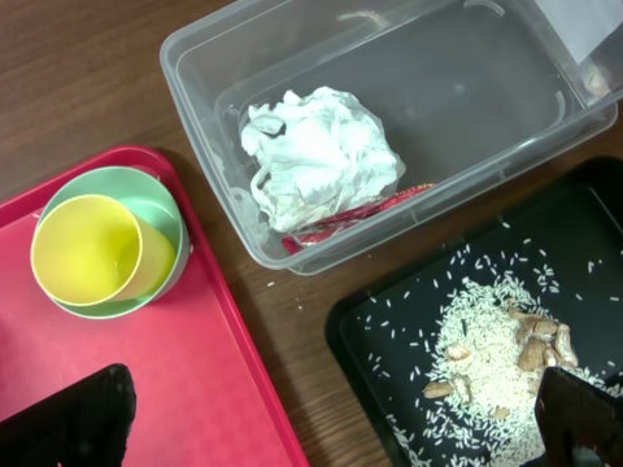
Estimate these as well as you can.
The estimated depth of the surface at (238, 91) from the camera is 15.2 in.
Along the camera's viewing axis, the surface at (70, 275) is 12.3 in out.
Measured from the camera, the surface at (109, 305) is 12.4 in away.
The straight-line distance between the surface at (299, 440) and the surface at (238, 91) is 12.0 in.
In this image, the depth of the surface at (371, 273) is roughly 13.9 in.
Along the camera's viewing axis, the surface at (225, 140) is 14.8 in out.
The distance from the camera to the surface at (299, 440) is 13.2 in.
